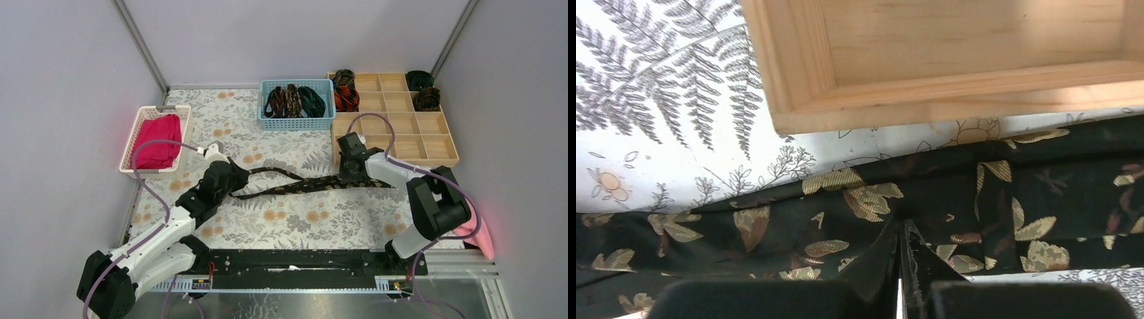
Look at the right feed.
Prompt: Find the depth of the wooden box at 973,97.
Response: It's 0.086m away.

Prompt: left or right of the jaws: the wooden box at 973,97
Response: The answer is right.

